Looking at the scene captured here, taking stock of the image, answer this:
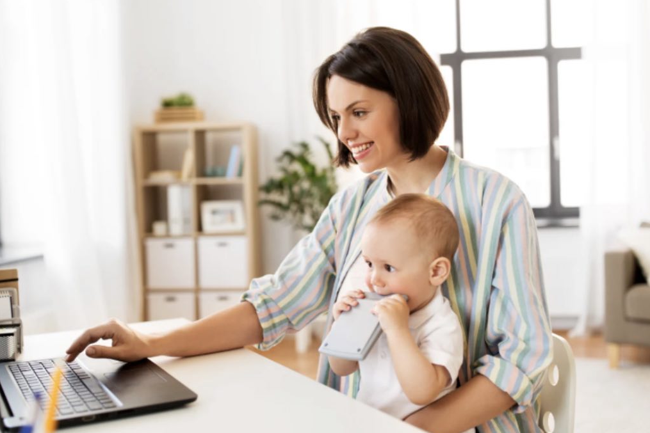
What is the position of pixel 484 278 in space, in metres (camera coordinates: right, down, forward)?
(0.29, 0.11, 1.36)

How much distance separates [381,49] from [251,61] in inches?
154

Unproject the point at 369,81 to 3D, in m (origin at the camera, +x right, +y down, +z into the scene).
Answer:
(0.09, -0.26, 1.42)

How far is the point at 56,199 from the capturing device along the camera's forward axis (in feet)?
12.2

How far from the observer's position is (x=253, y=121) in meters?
5.21

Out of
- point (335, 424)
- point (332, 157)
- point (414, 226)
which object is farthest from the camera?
point (332, 157)

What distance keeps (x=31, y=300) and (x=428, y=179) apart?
2.87m

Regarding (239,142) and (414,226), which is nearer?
(414,226)

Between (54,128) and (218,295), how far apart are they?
1.58 m

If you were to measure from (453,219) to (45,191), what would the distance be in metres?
2.86

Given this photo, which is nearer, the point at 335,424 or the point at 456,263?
the point at 335,424

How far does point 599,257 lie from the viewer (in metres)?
5.03

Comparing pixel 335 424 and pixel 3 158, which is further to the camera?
pixel 3 158

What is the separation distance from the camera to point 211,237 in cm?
477

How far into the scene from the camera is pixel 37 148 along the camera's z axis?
12.0 ft

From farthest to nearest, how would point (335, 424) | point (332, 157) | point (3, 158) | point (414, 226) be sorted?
point (332, 157), point (3, 158), point (414, 226), point (335, 424)

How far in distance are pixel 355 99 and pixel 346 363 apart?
501mm

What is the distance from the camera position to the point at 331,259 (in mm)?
1625

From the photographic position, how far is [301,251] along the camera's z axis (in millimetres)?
1647

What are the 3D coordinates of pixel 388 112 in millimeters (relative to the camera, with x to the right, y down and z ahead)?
(122, -201, 1437)

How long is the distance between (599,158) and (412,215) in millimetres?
4122

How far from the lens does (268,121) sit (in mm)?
5197

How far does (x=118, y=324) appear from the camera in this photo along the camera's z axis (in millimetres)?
1379
